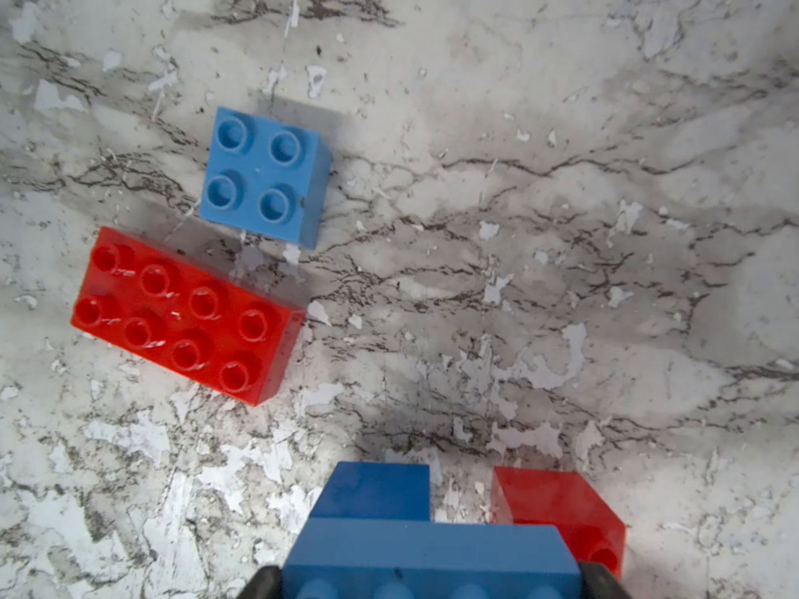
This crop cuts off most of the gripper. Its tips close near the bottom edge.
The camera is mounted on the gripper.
To reach the long blue brick at (375, 491), the hand has to go left.
I need to move sideways to line up with the small blue brick at (270, 159), and the move is 4.7 centimetres left.
For the fingers to point right at the small blue brick at (270, 159), the wrist-cam view says move up.
The gripper's remaining advance to be level with the small blue brick at (270, 159) is 7.8 centimetres.
